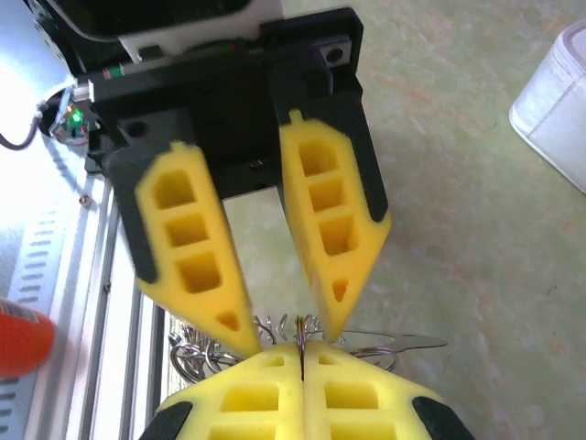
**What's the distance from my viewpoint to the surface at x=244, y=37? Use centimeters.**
12.5 cm

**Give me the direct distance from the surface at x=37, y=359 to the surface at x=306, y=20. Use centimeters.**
30.5 cm

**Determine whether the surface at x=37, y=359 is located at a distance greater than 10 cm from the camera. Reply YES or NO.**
YES

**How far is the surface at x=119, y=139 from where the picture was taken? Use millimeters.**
114 mm

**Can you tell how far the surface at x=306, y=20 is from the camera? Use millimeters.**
121 mm

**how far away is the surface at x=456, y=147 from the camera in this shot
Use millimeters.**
386 mm

